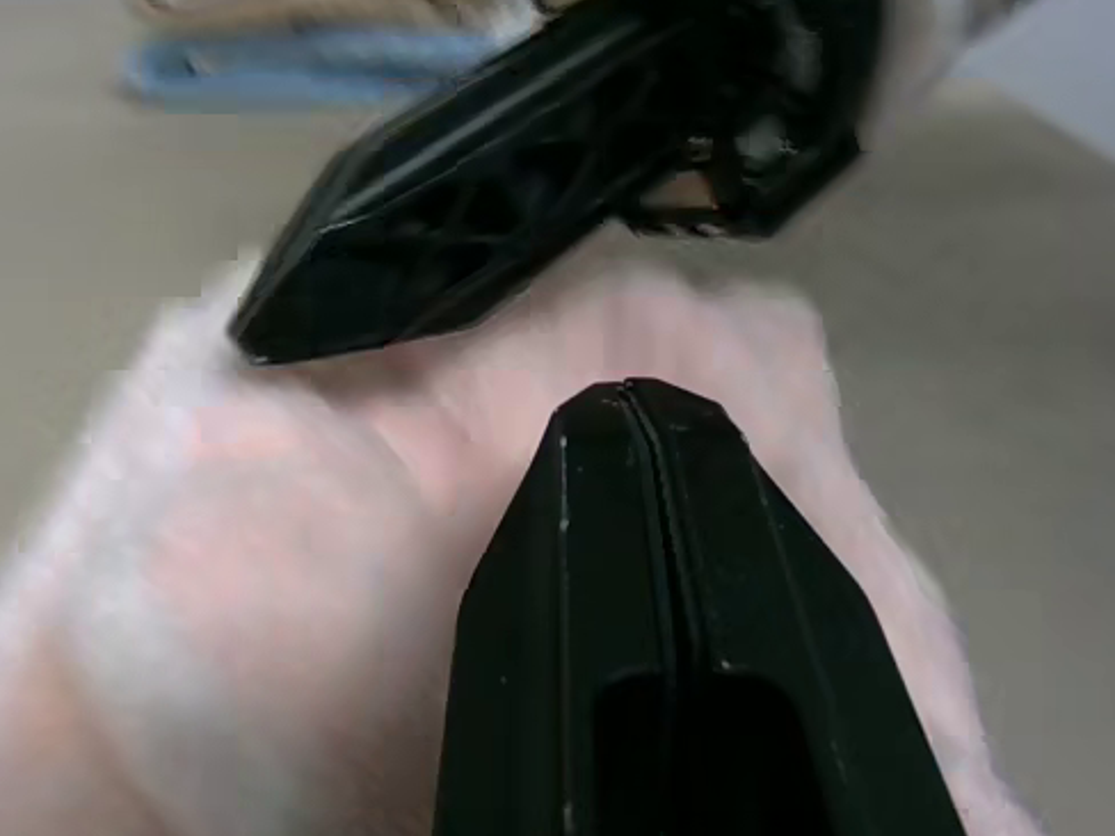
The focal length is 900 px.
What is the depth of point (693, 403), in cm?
8.9
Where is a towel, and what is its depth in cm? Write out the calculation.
Position in the image: (289, 69)
Opposite edges: (309, 31), (312, 104)
Apparent span = √((312 - 309)² + (104 - 31)²) = 73 px
Actual span ≈ 2.8 cm
Distance = focal length · actual span / apparent span = 900 · 2.8 / 73 = 34.5 cm
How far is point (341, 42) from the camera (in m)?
0.344
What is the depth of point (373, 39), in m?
0.342
